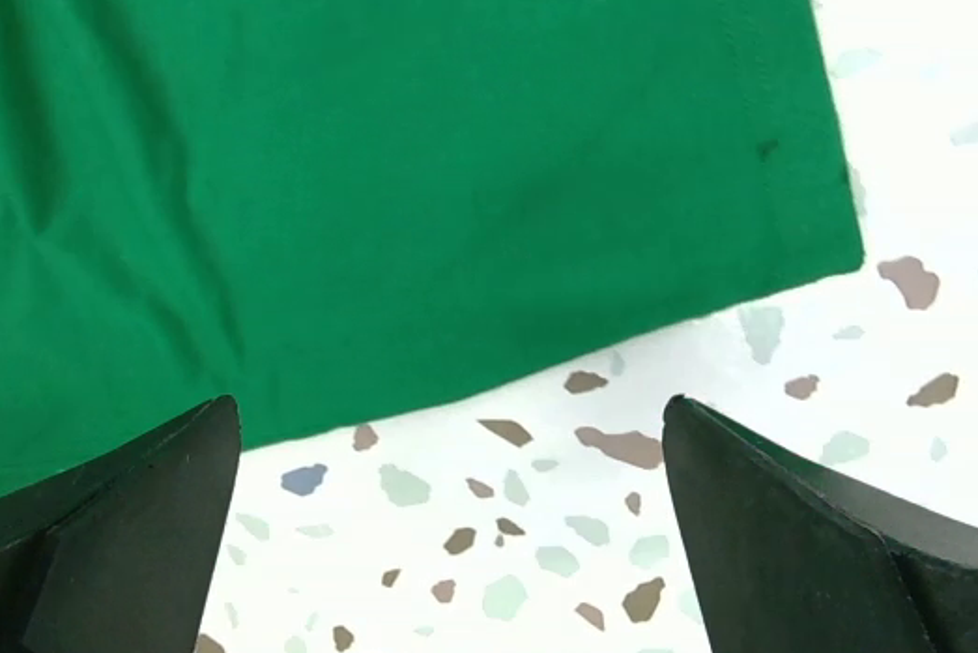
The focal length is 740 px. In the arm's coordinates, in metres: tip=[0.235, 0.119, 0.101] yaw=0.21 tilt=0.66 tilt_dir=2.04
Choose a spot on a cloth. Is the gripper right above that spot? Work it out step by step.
Cloth: at (335, 148)
Spot straight below the gripper: (507, 317)
Offset right in the image: about -0.054 m
Offset up in the image: about 0.052 m
Image right, in the arm's axes = (cos(yaw), sin(yaw)) = (cos(0.21), sin(0.21)) = (0.978, 0.208)
Image up, in the arm's axes = (-sin(yaw), cos(yaw)) = (-0.208, 0.978)
Move = offset right * image right + offset up * image up = -0.054 * (0.978, 0.208) + 0.052 * (-0.208, 0.978) = (-0.064, 0.040) m
Target = tip + move = (0.235, 0.119) + (-0.064, 0.040) = (0.171, 0.159) m
Distance to move = sqrt((-0.064)^2 + 0.040^2) = 0.075 m
Lined up (within 0.02 m)? 0.075 >= 0.02, so no
